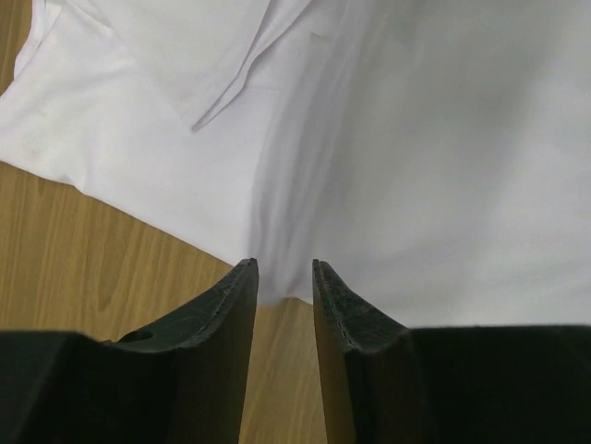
The white cloth at (401, 142): still ahead of the fingertips after they advance 3 cm in the direction they face?
a: Yes
b: No
a

Tell me which way, left or right, the TCP should go for the white cloth at (401, 142).
a: right
b: left
a

